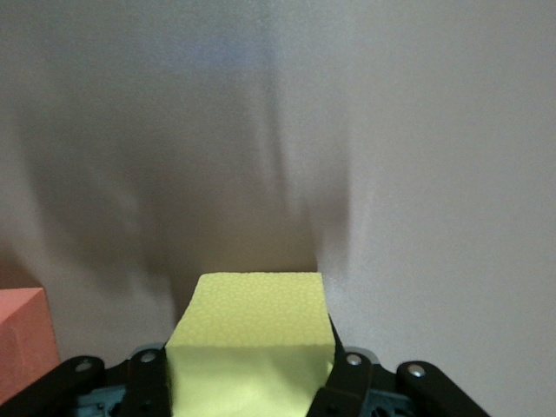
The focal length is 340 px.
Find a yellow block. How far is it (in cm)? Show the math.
Position in the image: (249, 347)
Edges: (167, 344), (334, 344)
Span in the image = 334 - 167 = 167 px
Actual span ≈ 5.5 cm
Depth = focal length * actual span / span in the image = 340 * 5.5 / 167 = 11.2 cm
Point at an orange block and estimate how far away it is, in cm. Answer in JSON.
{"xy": [28, 342], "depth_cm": 14.9}
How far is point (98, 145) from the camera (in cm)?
14.6
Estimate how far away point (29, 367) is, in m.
0.149
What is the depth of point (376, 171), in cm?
15.9
